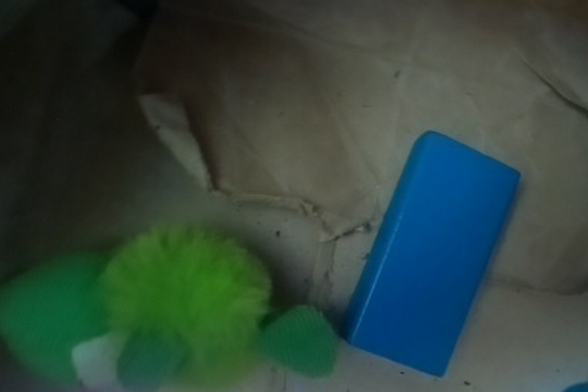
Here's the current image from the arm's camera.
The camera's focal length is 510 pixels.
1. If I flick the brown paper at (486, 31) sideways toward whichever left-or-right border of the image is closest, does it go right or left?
right
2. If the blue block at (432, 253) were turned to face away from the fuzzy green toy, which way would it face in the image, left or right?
right
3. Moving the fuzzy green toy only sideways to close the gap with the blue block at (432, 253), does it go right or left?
right
